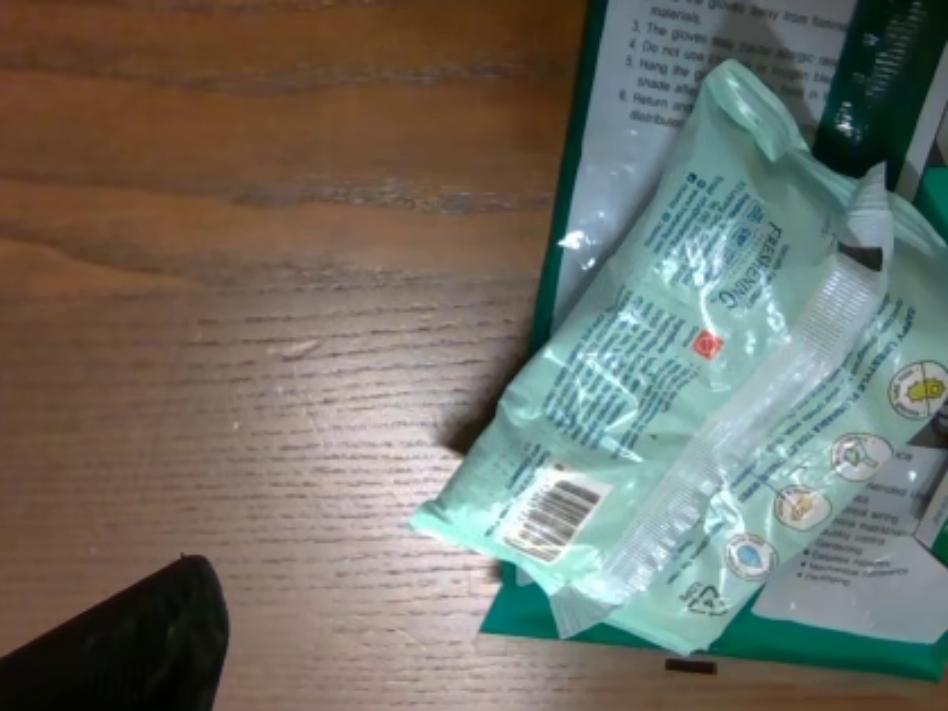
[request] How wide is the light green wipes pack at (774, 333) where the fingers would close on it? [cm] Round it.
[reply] approximately 7 cm
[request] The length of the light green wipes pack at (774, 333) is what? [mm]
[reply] approximately 129 mm
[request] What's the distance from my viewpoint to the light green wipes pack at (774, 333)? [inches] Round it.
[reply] approximately 6 in
